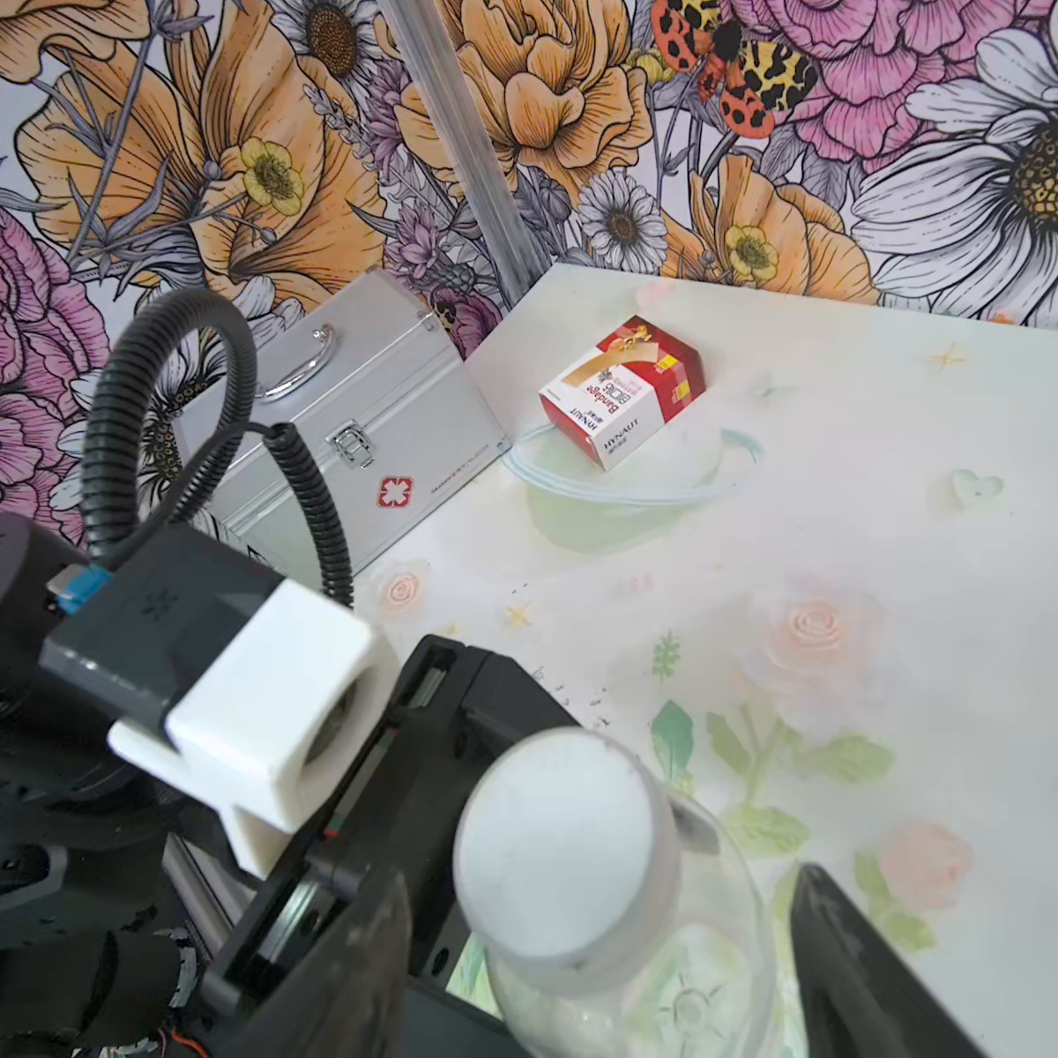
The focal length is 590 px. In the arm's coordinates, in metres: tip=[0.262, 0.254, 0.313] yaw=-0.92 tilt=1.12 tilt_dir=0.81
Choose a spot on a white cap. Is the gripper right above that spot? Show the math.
White cap: pixel (559, 842)
Going straight down, the gripper lands at: (602, 891)
Offset right in the image ≈ -0.008 m
Offset up in the image ≈ 0.007 m
Image right, in the arm's axes = (cos(yaw), sin(yaw)) = (cos(-0.92), sin(-0.92)) = (0.606, -0.796)
Image up, in the arm's axes = (-sin(yaw), cos(yaw)) = (0.796, 0.606)
Move = offset right · image right + offset up · image up = -0.008 · (0.606, -0.796) + 0.007 · (0.796, 0.606) = (0.001, 0.011) m
Target = tip + move = (0.262, 0.254) + (0.001, 0.011) = (0.263, 0.265) m
Length of the move = √(0.001² + 0.011²) = 0.011 m
Lined up (within 0.02 m)? 0.011 < 0.02, so yes
